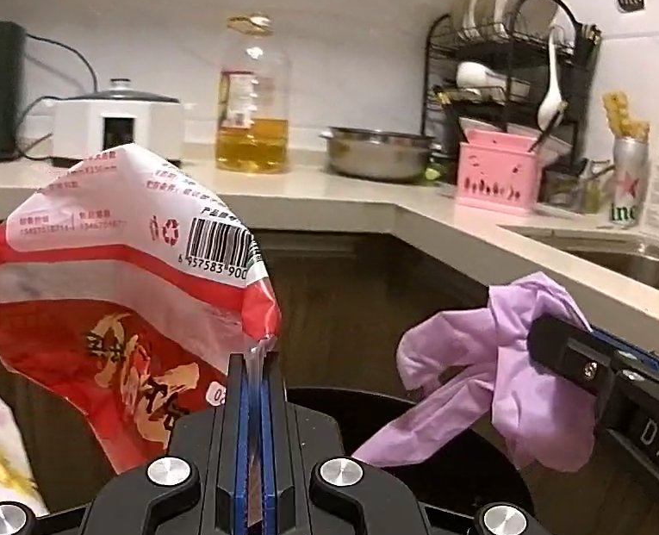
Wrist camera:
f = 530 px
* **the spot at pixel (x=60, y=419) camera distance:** 75 cm
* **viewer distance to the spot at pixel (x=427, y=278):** 74 cm
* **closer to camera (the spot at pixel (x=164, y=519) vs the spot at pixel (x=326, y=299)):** the spot at pixel (x=164, y=519)
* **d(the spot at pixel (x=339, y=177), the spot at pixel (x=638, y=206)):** 65 cm
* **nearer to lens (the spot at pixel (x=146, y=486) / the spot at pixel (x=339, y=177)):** the spot at pixel (x=146, y=486)
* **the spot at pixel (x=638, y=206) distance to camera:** 91 cm
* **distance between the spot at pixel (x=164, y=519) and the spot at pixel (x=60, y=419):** 81 cm
